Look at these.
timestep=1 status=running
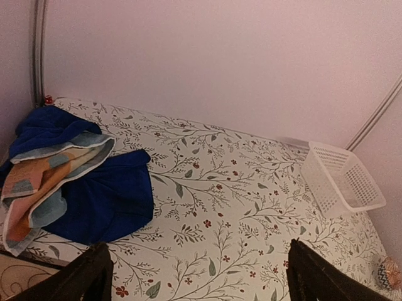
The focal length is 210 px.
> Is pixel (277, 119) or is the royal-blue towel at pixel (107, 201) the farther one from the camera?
pixel (277, 119)
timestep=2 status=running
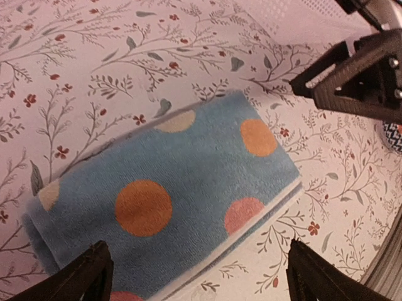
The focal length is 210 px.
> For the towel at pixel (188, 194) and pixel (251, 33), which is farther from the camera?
pixel (251, 33)
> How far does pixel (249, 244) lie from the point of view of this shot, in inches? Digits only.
7.3
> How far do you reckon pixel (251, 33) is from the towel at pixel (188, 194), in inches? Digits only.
11.8
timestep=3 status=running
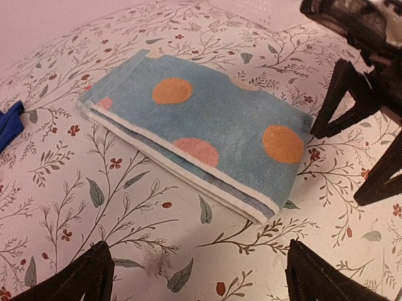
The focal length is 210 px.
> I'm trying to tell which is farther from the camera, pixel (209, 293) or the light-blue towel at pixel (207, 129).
light-blue towel at pixel (207, 129)
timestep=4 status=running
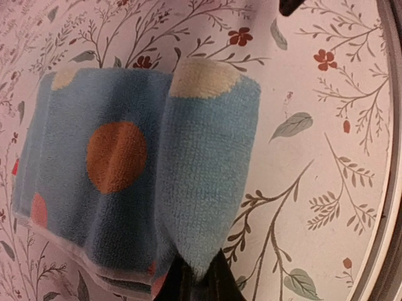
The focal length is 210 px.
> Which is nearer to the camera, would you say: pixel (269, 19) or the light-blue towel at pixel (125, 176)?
light-blue towel at pixel (125, 176)
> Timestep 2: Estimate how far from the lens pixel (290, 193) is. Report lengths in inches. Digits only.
8.1
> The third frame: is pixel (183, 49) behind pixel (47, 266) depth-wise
yes
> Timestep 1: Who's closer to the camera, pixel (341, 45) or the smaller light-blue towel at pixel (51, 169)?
smaller light-blue towel at pixel (51, 169)
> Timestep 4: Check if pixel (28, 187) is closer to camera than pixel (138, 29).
yes
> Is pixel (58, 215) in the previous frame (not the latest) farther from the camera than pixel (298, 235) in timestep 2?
no
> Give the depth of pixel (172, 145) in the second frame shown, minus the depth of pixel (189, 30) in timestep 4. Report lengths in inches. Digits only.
1.5
